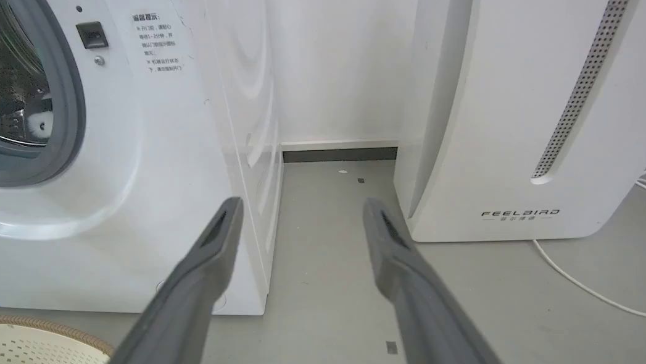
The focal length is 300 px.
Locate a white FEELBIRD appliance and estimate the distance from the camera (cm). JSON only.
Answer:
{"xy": [519, 105], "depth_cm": 45.9}

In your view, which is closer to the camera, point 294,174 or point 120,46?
point 120,46

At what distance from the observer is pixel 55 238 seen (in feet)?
1.262

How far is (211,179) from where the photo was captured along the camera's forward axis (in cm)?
33.3

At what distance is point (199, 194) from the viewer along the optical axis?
1.133 feet

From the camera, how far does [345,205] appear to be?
79.6cm

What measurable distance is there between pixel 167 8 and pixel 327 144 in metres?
0.689

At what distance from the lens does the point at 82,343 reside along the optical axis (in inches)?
13.99

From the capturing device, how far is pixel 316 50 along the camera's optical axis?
0.741 m

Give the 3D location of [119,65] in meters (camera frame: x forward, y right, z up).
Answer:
(0.270, -0.192, 0.111)

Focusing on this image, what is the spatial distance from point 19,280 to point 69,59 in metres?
0.435

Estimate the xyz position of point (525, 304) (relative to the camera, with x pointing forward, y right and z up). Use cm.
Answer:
(57.4, 37.0, -22.4)

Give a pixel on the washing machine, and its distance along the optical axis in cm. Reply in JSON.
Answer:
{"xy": [149, 155], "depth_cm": 31.0}

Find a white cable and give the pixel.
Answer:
(612, 302)

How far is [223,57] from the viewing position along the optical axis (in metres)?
0.328

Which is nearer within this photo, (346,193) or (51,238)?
(51,238)

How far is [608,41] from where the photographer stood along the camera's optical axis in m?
0.410

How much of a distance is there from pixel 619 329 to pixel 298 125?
30.96 inches

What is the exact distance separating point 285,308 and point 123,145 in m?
0.400

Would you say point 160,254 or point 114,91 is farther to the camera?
point 160,254
